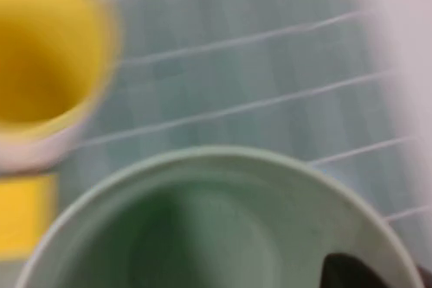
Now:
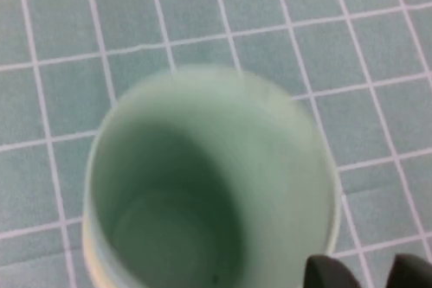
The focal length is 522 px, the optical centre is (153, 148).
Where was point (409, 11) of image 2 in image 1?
out of view
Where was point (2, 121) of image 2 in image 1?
out of view
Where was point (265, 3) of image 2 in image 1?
out of view
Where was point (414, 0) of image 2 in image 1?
out of view
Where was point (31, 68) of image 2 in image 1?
out of view
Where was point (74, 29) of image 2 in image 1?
out of view
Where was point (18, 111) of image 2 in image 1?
out of view
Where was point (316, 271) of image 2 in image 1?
on the gripper
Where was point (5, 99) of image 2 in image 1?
out of view
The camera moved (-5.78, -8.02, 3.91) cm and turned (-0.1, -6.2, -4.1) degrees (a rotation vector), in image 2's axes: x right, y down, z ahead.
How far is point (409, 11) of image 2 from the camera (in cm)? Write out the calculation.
In image 1: out of view, so can't triangulate
Estimated depth ≈ 35.8 cm
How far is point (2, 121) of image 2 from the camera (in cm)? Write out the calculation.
In image 1: out of view, so can't triangulate
Estimated depth ≈ 30.1 cm
